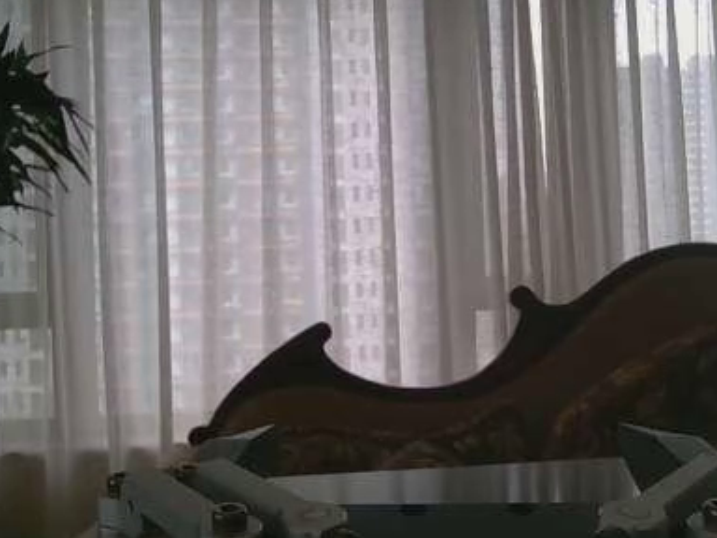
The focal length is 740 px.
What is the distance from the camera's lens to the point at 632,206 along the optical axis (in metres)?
2.60

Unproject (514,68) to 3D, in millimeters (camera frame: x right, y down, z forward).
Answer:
(554, -717, 2581)

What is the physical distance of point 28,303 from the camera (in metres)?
2.50

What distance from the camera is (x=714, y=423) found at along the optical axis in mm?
1670

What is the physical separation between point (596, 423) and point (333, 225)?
46.42 inches

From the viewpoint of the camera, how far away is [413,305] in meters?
2.53

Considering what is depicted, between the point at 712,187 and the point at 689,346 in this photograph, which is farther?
the point at 712,187

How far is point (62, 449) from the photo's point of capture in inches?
97.95

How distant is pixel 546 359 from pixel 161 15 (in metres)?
1.71

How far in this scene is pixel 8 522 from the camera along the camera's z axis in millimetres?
2477

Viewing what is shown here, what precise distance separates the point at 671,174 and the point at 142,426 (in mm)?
2051

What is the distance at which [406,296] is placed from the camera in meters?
2.53

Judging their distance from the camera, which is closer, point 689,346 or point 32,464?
point 689,346

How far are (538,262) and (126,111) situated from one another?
1.50 metres

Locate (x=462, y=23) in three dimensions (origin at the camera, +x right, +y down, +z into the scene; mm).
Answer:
(365, -868, 2570)

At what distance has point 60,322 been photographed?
249.8 cm

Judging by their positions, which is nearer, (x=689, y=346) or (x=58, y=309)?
(x=689, y=346)

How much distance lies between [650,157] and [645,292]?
2.819ft

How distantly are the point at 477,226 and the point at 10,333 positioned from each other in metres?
1.60

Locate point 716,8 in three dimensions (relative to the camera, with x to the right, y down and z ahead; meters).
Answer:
(1.327, -0.971, 2.631)

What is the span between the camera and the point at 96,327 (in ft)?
8.20
